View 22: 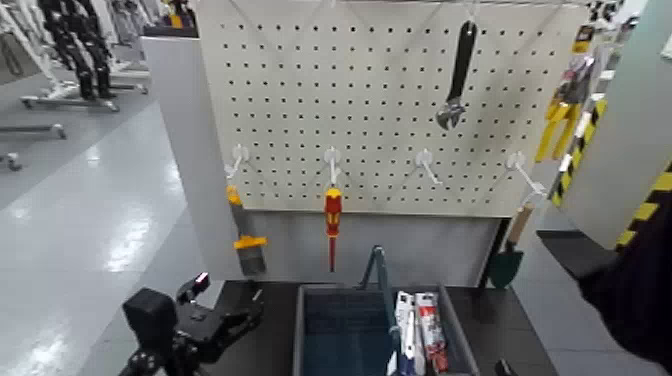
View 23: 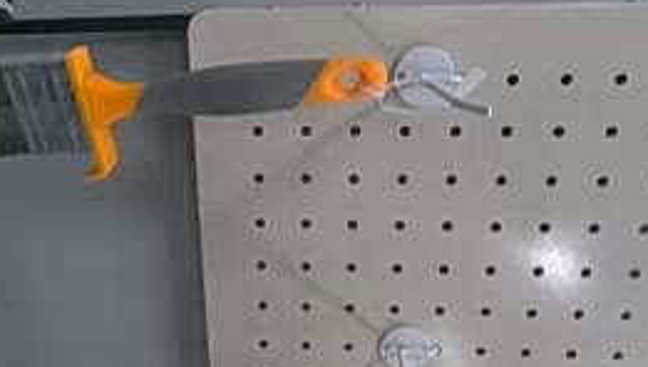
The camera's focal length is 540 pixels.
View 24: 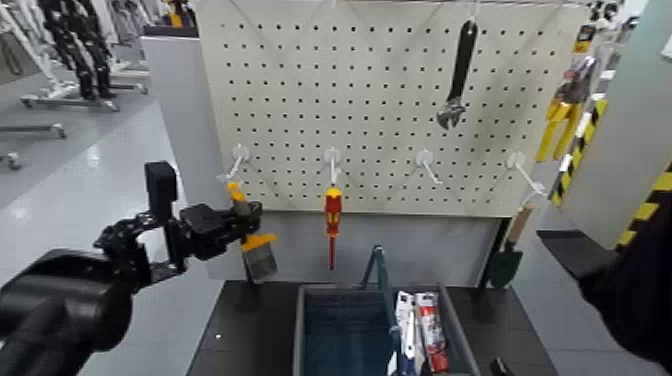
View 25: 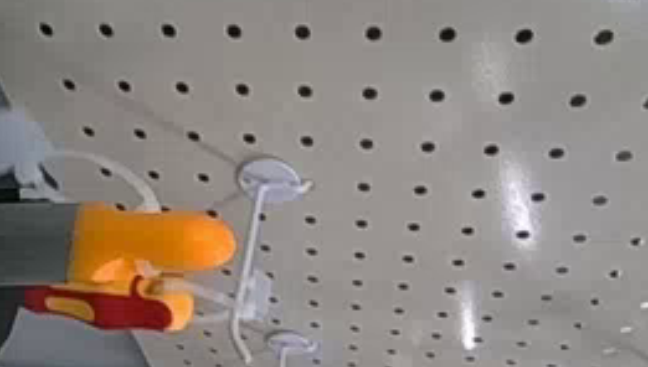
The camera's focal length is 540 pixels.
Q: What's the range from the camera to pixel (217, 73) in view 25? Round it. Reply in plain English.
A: The depth at pixel (217, 73) in view 25 is 10 inches.
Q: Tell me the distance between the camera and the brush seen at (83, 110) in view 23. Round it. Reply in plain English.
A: Looking through the camera, the brush seen at (83, 110) in view 23 is about 10 inches away.
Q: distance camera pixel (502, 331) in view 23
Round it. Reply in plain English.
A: From the lens, pixel (502, 331) in view 23 is about 14 inches away.
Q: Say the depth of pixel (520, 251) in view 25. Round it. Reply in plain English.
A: Measured from the camera, pixel (520, 251) in view 25 is 12 inches away.
